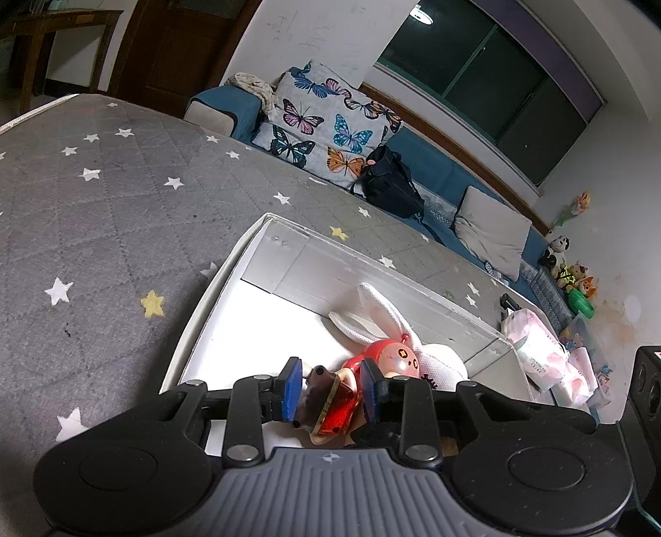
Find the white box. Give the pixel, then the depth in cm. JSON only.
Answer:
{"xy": [215, 289], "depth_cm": 14.4}

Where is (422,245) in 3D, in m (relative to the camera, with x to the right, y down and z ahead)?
(0.155, -0.079, 0.513)

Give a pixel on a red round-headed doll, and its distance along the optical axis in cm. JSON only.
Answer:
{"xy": [393, 357], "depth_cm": 20.5}

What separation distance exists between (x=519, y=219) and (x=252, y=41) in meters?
2.064

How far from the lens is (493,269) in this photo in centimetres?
178.0

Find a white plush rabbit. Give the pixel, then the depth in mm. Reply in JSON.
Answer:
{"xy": [438, 359], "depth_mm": 238}

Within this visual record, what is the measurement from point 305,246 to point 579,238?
2709 millimetres

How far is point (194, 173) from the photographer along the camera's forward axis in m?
0.321

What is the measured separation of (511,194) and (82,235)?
9.073ft

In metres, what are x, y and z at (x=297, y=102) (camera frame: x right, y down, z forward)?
(-0.171, -0.905, 1.266)

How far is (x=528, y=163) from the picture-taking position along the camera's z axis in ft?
7.727

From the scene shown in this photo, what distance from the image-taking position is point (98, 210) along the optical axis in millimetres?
213

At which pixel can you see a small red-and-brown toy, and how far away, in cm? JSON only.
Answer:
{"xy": [329, 403], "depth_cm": 14.3}

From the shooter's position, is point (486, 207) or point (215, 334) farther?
point (486, 207)

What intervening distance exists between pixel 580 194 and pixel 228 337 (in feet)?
9.522

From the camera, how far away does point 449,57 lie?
5.948 ft

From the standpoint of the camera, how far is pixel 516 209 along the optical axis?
2.259 m

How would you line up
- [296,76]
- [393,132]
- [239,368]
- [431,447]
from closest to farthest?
[431,447], [239,368], [296,76], [393,132]

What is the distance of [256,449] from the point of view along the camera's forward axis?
0.060 metres

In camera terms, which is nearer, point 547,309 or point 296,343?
point 296,343

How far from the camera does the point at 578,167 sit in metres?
2.038
